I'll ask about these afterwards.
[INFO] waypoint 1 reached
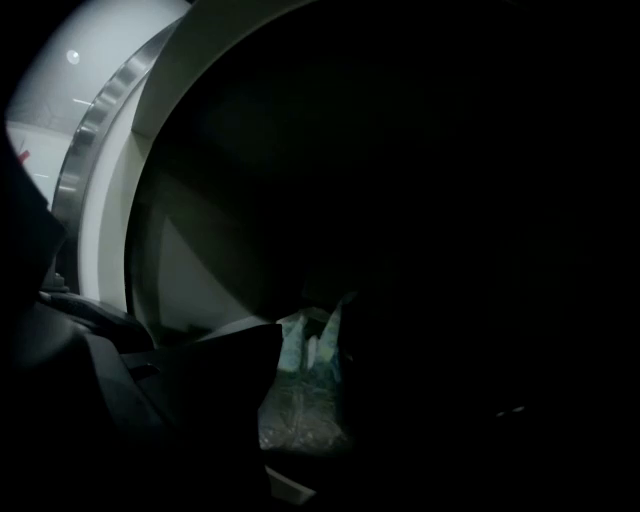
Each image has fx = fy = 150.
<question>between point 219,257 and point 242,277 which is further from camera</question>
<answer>point 242,277</answer>
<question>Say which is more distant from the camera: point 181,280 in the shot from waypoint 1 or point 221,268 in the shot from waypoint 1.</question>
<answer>point 221,268 in the shot from waypoint 1</answer>
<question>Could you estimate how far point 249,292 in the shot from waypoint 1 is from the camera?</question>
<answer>about 9.3 in</answer>
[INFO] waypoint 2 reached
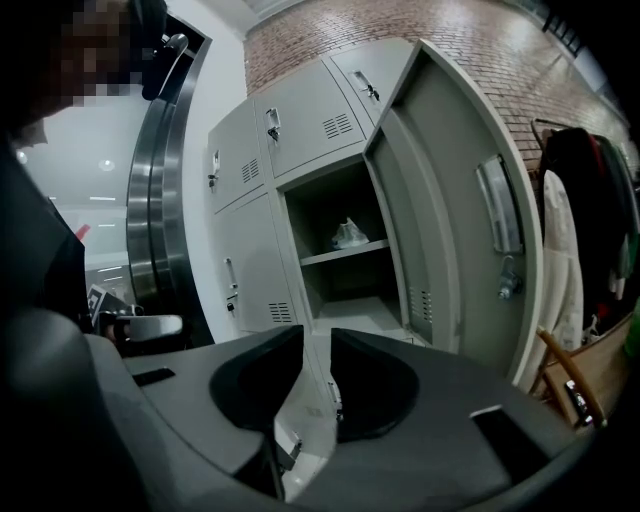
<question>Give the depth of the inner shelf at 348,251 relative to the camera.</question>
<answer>about 15.4 in</answer>
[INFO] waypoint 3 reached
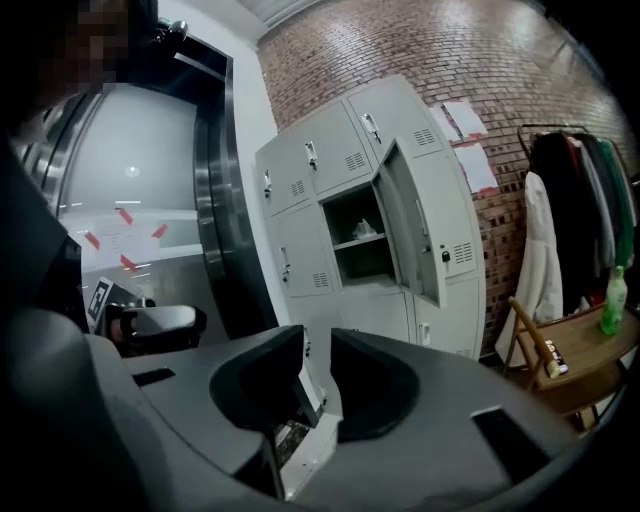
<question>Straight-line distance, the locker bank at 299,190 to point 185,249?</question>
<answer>about 25.5 in</answer>
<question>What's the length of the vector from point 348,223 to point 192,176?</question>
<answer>about 39.8 in</answer>
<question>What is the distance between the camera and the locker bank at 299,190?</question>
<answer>about 27.1 in</answer>
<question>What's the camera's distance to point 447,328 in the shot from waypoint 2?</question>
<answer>about 6.9 in</answer>
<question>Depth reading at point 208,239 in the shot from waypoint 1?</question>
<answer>about 6.2 in</answer>
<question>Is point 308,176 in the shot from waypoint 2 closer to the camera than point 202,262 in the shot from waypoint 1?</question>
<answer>no</answer>
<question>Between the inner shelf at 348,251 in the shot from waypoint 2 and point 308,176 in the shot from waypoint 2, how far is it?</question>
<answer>about 8.8 in</answer>
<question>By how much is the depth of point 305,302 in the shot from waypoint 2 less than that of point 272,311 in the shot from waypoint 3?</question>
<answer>12.6 in</answer>
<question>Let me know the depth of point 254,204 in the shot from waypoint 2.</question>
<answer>about 16.7 in</answer>
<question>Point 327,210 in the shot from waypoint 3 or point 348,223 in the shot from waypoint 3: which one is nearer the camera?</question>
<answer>point 327,210 in the shot from waypoint 3</answer>
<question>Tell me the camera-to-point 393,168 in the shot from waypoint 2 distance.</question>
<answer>about 9.3 in</answer>
